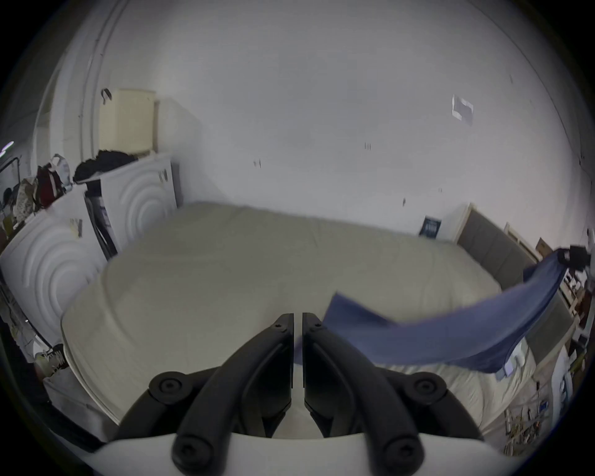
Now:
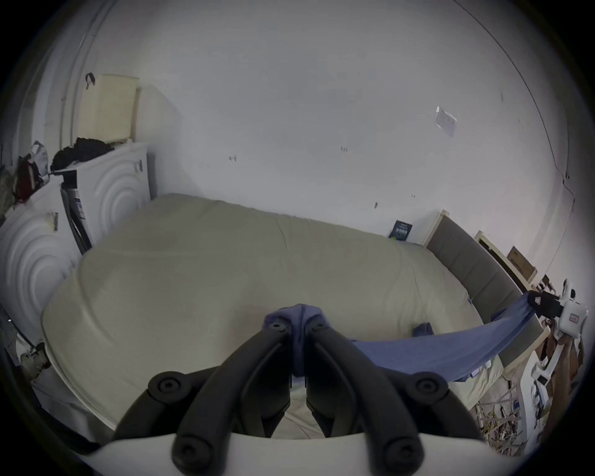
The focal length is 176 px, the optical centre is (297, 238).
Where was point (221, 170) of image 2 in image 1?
[246, 176]
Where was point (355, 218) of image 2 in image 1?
[384, 217]
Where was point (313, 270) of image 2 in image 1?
[345, 271]
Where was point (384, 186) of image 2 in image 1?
[410, 182]
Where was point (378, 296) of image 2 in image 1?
[412, 295]
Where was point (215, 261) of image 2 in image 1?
[245, 264]
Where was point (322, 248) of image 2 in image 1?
[352, 248]
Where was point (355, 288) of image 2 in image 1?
[388, 288]
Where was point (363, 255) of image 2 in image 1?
[394, 254]
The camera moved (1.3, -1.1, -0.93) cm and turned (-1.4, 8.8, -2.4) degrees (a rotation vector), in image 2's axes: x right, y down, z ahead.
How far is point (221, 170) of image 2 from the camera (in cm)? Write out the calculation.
In image 1: (246, 176)
Lens distortion: too large to triangulate
Estimated depth: about 101.5 cm
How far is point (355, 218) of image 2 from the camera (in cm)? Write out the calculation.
In image 1: (384, 217)
Lens distortion: too large to triangulate
Estimated depth: about 119.8 cm
